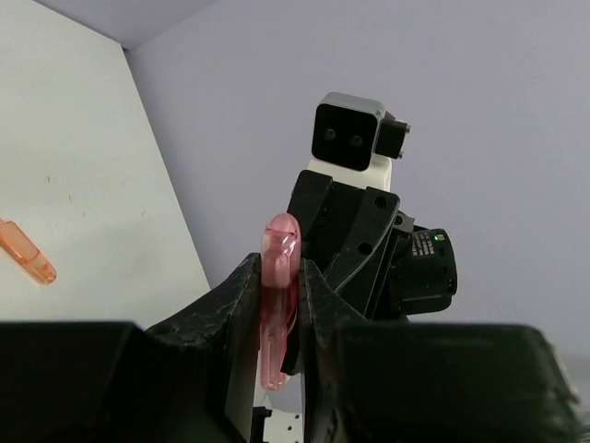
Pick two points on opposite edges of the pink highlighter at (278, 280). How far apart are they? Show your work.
True span ≈ 6.4 cm
Endpoints: (272, 390), (283, 213)
Span in the image = √((283 - 272)² + (390 - 213)²) = 177 px
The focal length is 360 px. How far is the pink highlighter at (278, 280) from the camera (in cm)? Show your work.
Distance from the camera = focal length × true span / span in the image = 360 × 6.4 / 177 = 13.0 cm
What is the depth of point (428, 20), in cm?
65.0
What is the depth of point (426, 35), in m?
0.654
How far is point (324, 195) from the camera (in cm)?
21.4
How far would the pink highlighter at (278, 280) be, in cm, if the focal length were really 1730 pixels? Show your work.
Distance from the camera = focal length × true span / span in the image = 1730 × 6.4 / 177 = 62.6 cm
